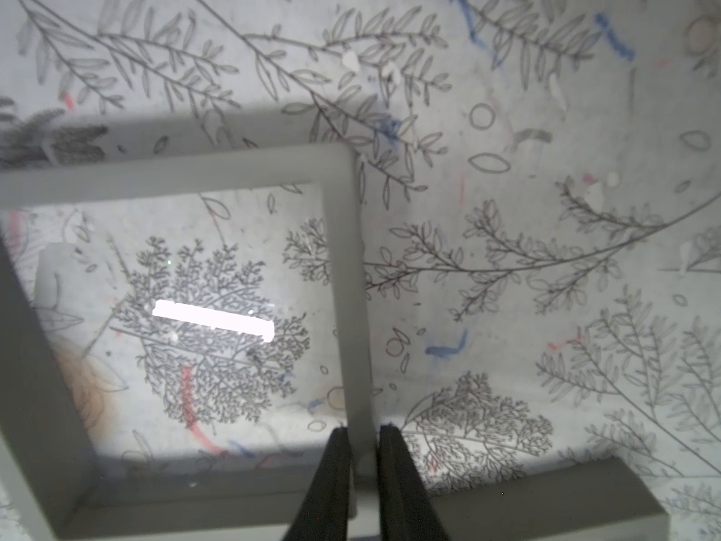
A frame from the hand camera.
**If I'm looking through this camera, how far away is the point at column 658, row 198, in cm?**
8.5

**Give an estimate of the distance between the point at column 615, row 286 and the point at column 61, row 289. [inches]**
6.7

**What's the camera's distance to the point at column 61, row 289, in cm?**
9.3

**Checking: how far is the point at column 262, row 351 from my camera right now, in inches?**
3.9

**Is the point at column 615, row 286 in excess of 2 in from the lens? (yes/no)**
Yes

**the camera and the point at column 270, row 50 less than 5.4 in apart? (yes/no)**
Yes

